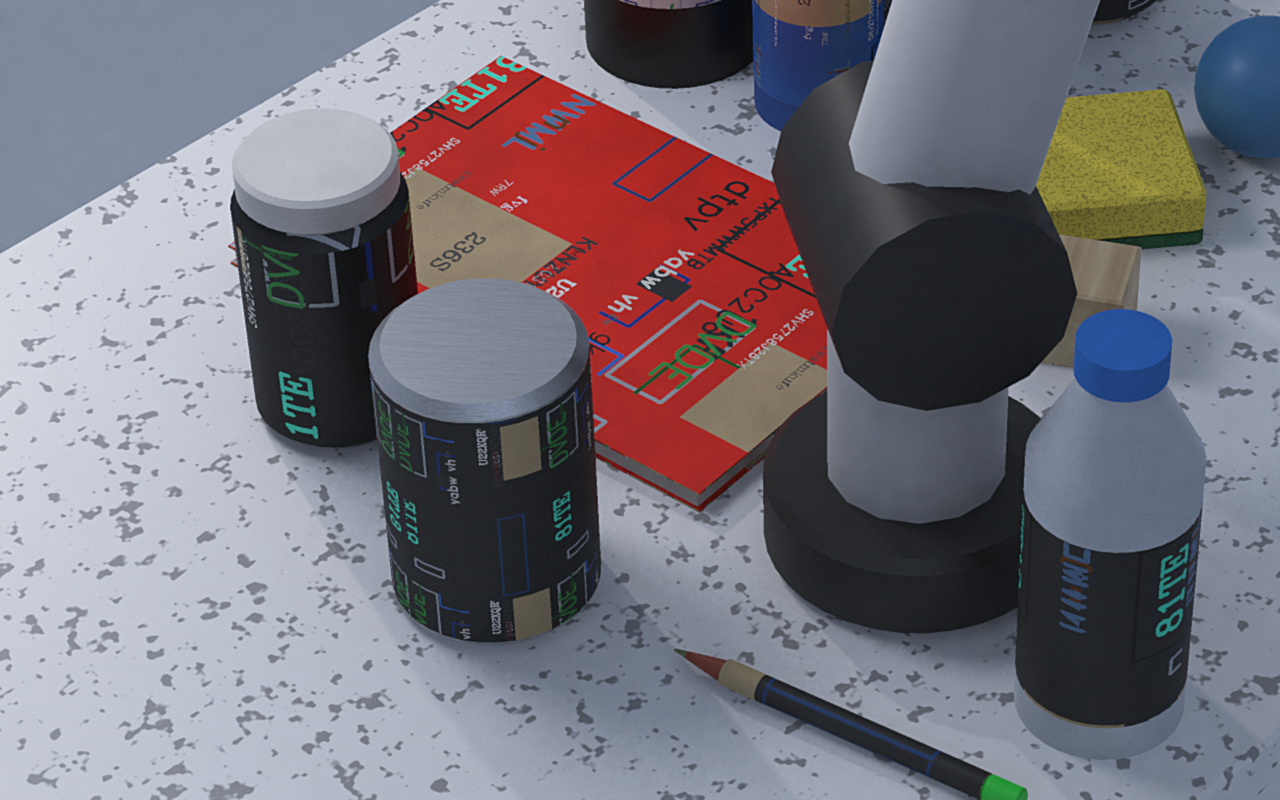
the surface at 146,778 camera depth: 1.22 metres.
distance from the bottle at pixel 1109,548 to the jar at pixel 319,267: 0.31 metres.
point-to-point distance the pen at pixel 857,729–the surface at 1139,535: 0.13 metres.
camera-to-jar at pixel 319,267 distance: 1.29 metres.
